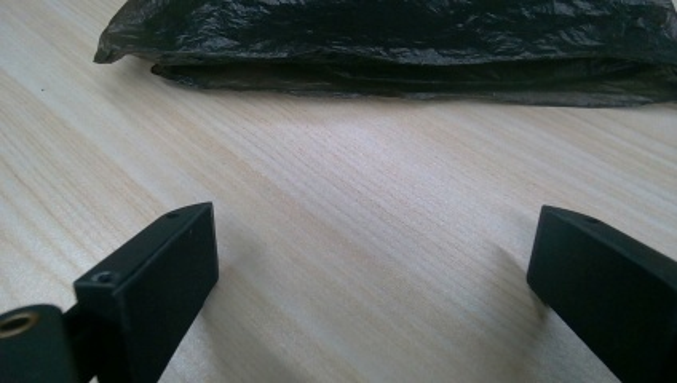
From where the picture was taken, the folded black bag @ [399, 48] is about 14 centimetres away.
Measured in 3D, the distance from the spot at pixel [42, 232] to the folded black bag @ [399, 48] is 15 centimetres.
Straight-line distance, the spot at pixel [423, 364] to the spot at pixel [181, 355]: 7 centimetres.
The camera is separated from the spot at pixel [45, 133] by 14 centimetres.
